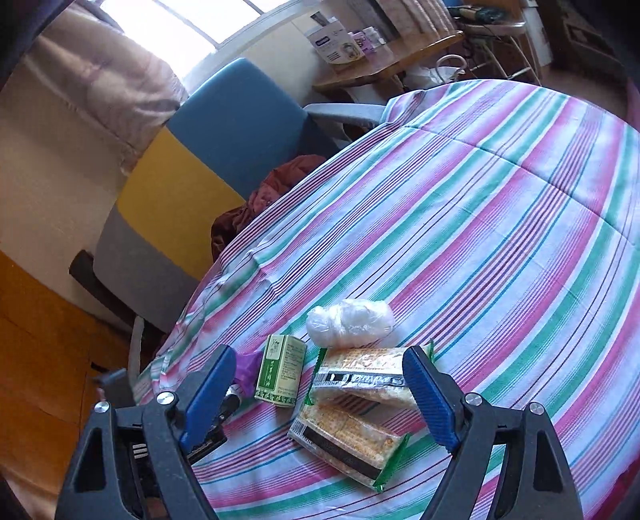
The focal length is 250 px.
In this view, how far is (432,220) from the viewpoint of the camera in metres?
0.230

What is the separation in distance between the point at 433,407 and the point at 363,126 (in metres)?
0.567

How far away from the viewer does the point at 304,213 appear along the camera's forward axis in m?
0.369

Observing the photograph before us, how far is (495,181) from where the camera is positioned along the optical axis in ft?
0.651

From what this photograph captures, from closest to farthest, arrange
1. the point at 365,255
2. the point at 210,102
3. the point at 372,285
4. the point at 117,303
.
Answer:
the point at 372,285 → the point at 365,255 → the point at 210,102 → the point at 117,303

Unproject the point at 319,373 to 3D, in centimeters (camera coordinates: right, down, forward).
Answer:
(0.0, 7.8, 19.5)

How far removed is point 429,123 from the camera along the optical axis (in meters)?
0.302

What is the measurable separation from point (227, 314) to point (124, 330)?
1.473 m

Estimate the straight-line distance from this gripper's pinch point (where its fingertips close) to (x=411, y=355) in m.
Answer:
0.049

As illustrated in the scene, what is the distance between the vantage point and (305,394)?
22.5 centimetres

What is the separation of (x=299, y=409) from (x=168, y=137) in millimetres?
916

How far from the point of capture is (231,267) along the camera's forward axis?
39.6cm

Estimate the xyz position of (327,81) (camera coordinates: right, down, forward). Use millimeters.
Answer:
(36, -796, 748)

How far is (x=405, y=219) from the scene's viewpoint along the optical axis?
253 mm

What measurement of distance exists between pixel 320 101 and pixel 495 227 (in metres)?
1.083

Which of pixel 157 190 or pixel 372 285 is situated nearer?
pixel 372 285

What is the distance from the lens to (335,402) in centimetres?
19.3

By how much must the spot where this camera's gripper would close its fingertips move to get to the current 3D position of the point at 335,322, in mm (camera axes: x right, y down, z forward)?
(13, -1, 73)

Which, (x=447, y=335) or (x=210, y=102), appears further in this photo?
(x=210, y=102)

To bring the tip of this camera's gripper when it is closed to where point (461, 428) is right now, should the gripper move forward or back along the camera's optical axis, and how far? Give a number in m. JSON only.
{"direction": "back", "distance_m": 0.071}

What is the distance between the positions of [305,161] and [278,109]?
253mm

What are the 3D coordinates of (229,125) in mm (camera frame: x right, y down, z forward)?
(-299, -518, 668)

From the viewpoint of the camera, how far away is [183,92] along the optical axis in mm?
642

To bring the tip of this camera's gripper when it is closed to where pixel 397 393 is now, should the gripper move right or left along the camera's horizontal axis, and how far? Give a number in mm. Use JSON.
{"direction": "right", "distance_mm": 52}

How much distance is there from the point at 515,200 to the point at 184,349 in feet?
1.788

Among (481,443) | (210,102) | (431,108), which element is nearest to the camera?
(481,443)

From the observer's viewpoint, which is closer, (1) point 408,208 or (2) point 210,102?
(1) point 408,208
